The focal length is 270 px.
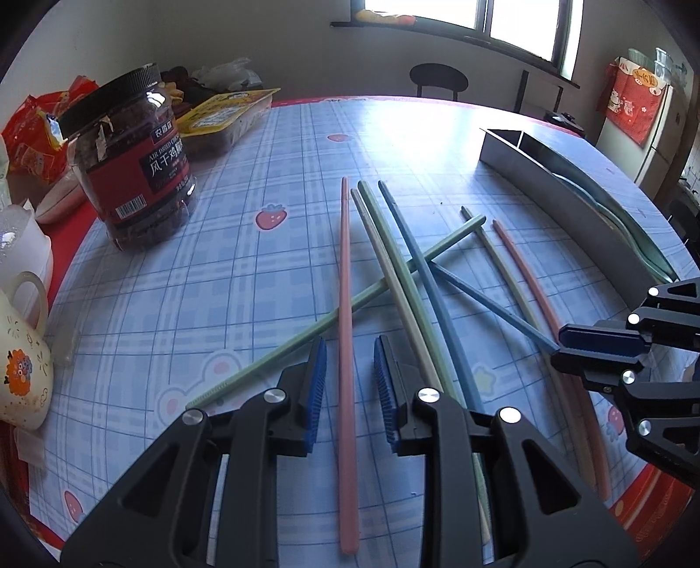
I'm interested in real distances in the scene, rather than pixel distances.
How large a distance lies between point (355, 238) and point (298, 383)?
0.373ft

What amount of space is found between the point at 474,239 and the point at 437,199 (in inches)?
2.01

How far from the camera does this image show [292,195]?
212 millimetres

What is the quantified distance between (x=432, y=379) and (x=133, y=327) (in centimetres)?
18.0

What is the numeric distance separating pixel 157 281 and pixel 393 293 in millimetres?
160

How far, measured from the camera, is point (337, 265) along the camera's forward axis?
0.165 metres

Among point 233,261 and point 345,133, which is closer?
point 233,261

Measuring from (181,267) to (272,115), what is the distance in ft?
1.044

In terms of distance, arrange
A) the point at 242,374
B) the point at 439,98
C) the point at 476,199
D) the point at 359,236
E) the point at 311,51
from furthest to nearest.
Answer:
the point at 439,98, the point at 311,51, the point at 476,199, the point at 359,236, the point at 242,374

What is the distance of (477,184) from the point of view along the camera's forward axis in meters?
0.232

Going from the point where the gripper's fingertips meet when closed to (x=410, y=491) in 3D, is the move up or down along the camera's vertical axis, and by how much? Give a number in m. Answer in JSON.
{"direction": "down", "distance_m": 0.056}

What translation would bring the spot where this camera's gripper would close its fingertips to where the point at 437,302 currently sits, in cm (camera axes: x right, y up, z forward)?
(4.5, 2.3, 0.2)

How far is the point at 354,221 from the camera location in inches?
7.51

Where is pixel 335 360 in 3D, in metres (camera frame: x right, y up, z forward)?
(-0.007, -0.039, 0.127)

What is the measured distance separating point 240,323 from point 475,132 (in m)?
0.404

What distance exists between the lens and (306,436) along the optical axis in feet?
0.219

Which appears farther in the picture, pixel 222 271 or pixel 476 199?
pixel 476 199

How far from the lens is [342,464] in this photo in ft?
0.296

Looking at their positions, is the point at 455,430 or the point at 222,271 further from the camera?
the point at 222,271

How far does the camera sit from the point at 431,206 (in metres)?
0.204

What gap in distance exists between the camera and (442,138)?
0.982 ft

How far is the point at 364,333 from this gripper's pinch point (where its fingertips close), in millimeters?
12

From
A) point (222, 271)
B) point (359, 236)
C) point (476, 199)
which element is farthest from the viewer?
point (476, 199)

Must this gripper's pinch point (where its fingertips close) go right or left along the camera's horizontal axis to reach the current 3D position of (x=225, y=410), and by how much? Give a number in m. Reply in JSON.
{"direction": "left", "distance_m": 0.059}

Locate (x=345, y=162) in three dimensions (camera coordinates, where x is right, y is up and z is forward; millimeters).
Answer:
(-4, 116, 247)

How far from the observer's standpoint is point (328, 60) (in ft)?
2.758

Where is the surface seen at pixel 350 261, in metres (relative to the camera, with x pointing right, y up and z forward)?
(0.000, 0.012, 0.167)
